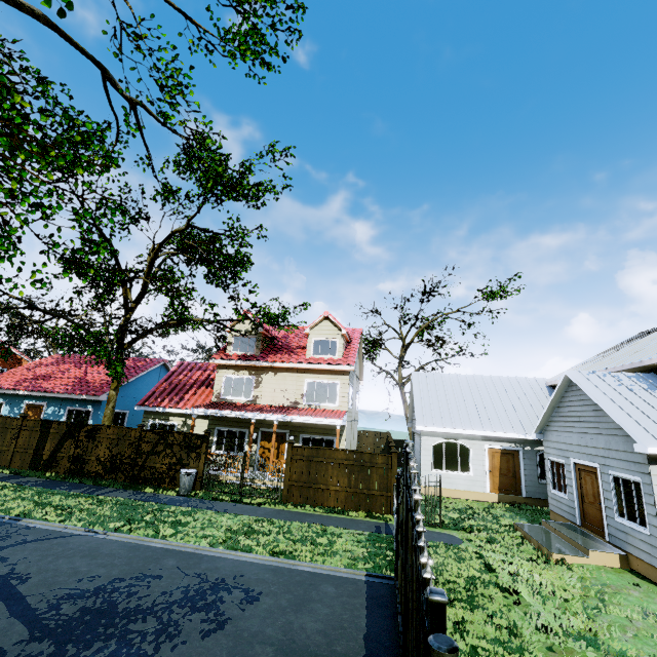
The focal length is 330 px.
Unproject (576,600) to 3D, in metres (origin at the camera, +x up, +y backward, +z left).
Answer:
(-6.08, -7.36, -5.55)

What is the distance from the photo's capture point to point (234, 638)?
18.7ft

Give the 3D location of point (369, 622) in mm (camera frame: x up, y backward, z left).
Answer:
(-5739, -6410, -791)

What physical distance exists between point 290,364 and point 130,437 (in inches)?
329

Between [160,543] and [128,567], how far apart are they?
61.5 inches

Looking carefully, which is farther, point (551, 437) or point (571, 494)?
point (551, 437)

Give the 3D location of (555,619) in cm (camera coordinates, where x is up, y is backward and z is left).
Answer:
(-581, -656, -454)

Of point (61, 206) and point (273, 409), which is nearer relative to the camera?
point (61, 206)

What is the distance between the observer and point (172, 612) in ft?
20.6

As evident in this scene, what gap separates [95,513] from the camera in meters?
11.1

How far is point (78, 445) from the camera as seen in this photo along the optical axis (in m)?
15.7

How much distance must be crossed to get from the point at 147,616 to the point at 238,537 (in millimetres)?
4131

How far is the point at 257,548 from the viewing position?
9375 mm

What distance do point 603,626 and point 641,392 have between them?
24.5 feet

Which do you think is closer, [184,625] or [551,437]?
[184,625]

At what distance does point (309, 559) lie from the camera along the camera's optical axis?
877 centimetres

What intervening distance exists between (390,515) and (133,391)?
20.2m

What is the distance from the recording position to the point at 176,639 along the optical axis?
5559mm

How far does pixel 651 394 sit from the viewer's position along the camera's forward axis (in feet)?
34.9

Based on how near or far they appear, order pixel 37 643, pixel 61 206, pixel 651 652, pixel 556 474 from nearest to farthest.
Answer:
pixel 37 643 < pixel 651 652 < pixel 61 206 < pixel 556 474

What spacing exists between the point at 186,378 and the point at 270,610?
18.3 meters

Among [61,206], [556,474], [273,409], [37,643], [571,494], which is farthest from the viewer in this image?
[273,409]

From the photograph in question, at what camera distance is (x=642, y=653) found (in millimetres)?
5660
